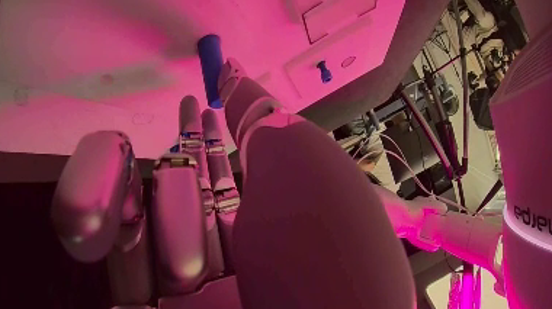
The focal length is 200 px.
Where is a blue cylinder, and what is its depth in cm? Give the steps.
Location: (208, 47)
Edges: (207, 35), (218, 108)
Apparent size = sqrt((218 - 207)^2 + (108 - 35)^2) = 74 px
True size: about 4.3 cm
Distance = focal length * true size / apparent size = 200 * 4.3 / 74 = 11.6 cm
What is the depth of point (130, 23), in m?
0.091
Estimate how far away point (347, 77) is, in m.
0.295
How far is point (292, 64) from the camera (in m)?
0.206
